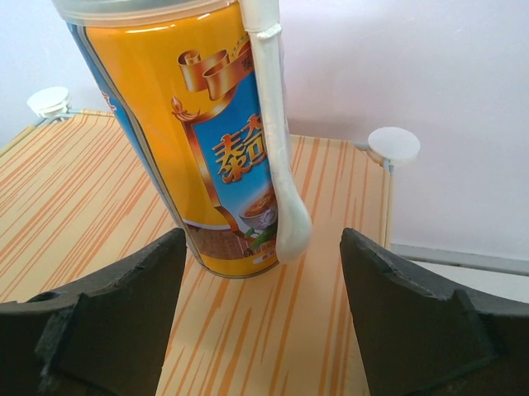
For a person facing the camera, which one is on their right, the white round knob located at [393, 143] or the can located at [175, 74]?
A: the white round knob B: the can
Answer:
B
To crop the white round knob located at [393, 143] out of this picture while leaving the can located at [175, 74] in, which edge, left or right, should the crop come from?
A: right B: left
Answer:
A
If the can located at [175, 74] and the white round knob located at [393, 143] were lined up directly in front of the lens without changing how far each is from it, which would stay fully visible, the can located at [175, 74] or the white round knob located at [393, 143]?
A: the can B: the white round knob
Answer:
A
